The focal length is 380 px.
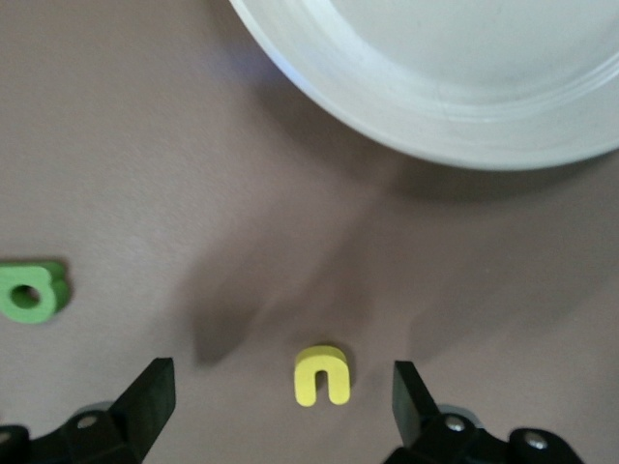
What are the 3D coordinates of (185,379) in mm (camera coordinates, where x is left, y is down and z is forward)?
(56, 64, 164)

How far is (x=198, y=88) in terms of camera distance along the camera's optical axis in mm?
139

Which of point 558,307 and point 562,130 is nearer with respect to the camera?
point 562,130

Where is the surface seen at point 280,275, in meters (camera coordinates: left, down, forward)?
(0.013, 0.017, 0.154)

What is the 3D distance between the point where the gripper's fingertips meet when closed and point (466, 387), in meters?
0.081

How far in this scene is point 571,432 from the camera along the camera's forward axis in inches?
6.80

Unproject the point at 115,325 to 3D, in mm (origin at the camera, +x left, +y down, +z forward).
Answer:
(84, 39, 159)

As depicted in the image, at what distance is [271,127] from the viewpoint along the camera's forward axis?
0.465 feet

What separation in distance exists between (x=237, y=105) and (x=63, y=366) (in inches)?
5.34

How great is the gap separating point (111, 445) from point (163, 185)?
3.53 inches

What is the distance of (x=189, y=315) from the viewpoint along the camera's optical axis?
0.158 m

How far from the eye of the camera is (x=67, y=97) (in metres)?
0.139

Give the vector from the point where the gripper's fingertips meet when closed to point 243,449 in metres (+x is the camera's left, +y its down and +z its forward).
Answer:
(0.021, 0.040, 0.009)

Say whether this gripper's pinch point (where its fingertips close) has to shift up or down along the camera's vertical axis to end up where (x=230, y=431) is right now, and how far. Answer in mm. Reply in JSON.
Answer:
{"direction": "down", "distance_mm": 31}

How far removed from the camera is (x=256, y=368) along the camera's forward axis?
164 mm

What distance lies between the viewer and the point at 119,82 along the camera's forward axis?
138mm

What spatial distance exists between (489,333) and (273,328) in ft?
0.307

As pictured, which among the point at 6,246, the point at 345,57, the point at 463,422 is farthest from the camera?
the point at 6,246

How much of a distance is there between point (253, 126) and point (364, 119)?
0.045 meters

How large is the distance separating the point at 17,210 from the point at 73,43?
69 millimetres

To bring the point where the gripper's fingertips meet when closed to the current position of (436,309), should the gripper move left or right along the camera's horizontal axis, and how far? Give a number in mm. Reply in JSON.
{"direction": "right", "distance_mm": 64}

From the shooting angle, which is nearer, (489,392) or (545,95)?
(545,95)

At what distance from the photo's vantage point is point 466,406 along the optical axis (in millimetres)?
169

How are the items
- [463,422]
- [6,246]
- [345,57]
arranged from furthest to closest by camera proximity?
1. [6,246]
2. [345,57]
3. [463,422]

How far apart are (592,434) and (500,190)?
127mm

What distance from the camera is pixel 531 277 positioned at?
156mm

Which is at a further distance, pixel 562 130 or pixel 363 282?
pixel 363 282
